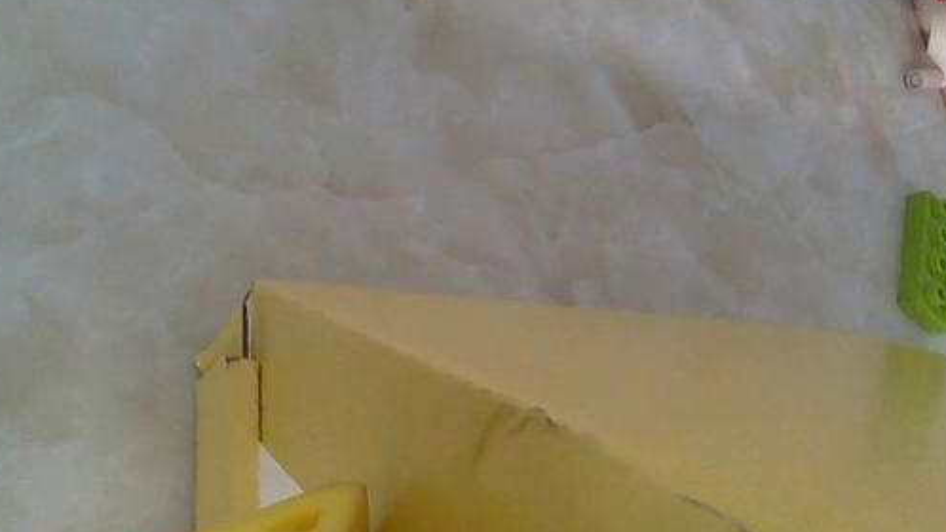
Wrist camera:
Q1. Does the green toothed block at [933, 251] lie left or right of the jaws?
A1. right

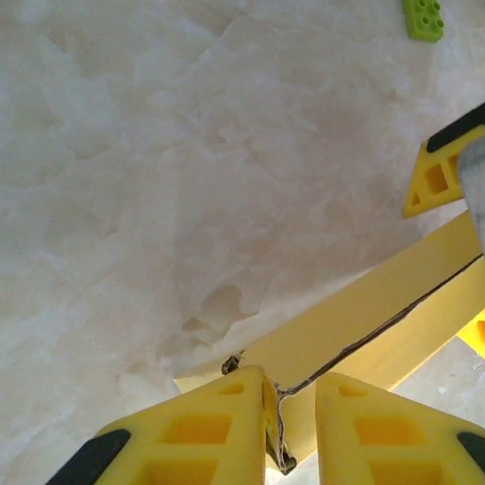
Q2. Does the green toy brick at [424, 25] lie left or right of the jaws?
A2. right

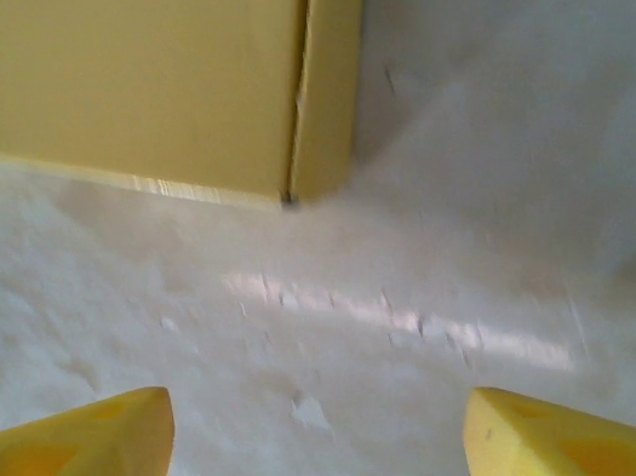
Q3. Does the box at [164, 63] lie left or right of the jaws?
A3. left

